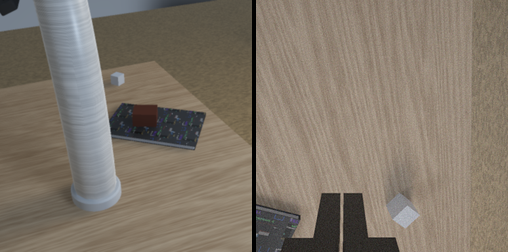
Range to the surface at column 467, row 137, in cm? Round it. Answer in a sentence.

The camera sees the surface at column 467, row 137 at a depth of 34 centimetres.

how far away is the cube seen at column 402, row 210 from the camera in this shot
[cm] Round it. Answer in a sentence.

In this image, the depth of the cube seen at column 402, row 210 is roughly 32 centimetres.

What's the range from the camera to the surface at column 319, row 193, in cm? Round it. Answer in a sentence.

The distance between the lens and the surface at column 319, row 193 is 30 centimetres.

Estimate, in the real 3D scene, the distance from the surface at column 319, row 193 to the cube seen at column 402, row 210. [cm] Round it. Answer in a sentence.

The direct distance between the surface at column 319, row 193 and the cube seen at column 402, row 210 works out to 11 centimetres.

Check: the surface at column 256, row 6 nearer than 40 centimetres to camera?

yep

